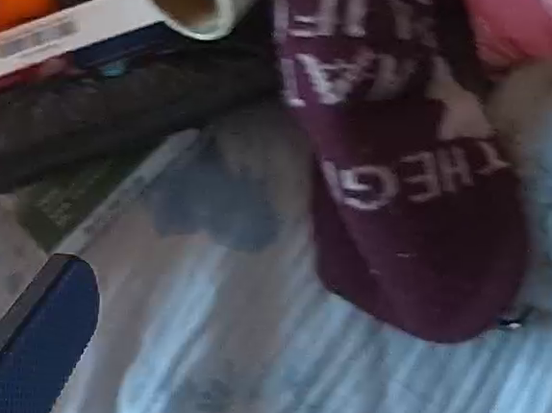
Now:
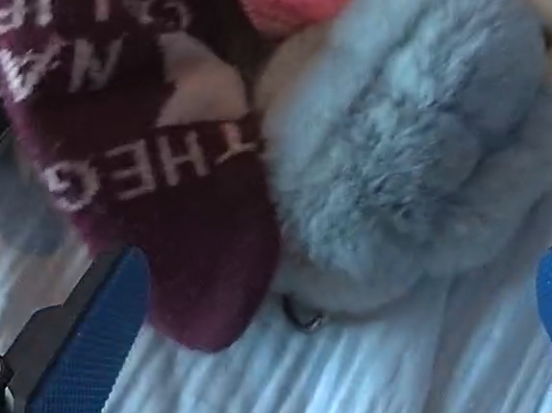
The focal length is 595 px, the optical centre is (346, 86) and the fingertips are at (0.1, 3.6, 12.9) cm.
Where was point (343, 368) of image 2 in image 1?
[533, 362]
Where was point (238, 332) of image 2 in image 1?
[487, 325]
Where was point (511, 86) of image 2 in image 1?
out of view
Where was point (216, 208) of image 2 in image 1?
[485, 215]
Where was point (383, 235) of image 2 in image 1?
out of view
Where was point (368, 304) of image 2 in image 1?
out of view
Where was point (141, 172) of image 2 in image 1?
[429, 179]
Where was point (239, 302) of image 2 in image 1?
[503, 296]
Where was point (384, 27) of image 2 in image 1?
out of view
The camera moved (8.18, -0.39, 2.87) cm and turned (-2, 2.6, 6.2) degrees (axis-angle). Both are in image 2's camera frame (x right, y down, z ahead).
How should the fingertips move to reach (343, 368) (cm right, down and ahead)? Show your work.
Same point in image 1: (533, 362)
Lens distortion: too large to triangulate
Estimated depth ≈ 19.9 cm
Right of the camera ≈ -0.1 cm
Down from the camera ≈ 10.3 cm
Offset = (right, down, depth) − fingertips = (-0.1, 10.3, 19.9) − (0.1, 3.6, 12.9) = (-0.2, 6.7, 7.0) cm
Between the fingers? no
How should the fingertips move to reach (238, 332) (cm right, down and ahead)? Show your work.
Same point in image 1: (487, 325)
Lens distortion: too large to triangulate
Estimated depth ≈ 16.8 cm
Right of the camera ≈ -3.3 cm
Down from the camera ≈ 7.5 cm
Offset = (right, down, depth) − fingertips = (-3.3, 7.5, 16.8) − (0.1, 3.6, 12.9) = (-3.4, 3.9, 3.9) cm
Between the fingers? no
